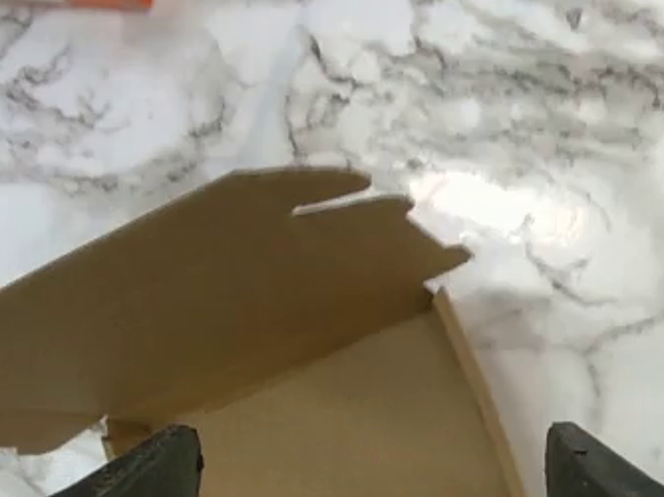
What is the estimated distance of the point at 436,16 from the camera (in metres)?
0.276

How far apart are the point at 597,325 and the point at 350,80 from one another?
0.122 metres

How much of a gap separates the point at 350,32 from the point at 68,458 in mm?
198

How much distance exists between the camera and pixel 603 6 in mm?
255

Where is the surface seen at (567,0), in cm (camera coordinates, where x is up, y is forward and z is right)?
(8.1, 25.9, 7.7)

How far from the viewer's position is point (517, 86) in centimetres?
26.2

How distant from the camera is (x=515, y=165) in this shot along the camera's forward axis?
259 millimetres

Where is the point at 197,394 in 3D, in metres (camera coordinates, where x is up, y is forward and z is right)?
(-0.053, 0.281, -0.048)

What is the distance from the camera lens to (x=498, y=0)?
26.8 cm

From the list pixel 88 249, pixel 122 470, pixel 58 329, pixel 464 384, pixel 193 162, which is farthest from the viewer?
pixel 193 162

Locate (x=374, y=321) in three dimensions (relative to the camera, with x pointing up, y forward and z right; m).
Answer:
(-0.024, 0.260, 0.014)

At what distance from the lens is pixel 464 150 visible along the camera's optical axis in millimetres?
267

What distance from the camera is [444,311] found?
0.248 m

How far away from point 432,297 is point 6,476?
199 millimetres

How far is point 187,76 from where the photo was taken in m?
0.313

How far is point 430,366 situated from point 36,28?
217mm

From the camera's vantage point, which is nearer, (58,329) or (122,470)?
(122,470)

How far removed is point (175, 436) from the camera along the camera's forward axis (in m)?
0.136

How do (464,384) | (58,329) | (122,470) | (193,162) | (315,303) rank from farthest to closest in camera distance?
(193,162) → (464,384) → (315,303) → (58,329) → (122,470)

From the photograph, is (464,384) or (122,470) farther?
(464,384)

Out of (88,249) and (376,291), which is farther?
(376,291)

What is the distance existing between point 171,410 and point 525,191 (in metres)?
0.149

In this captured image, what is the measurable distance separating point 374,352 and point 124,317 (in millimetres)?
99
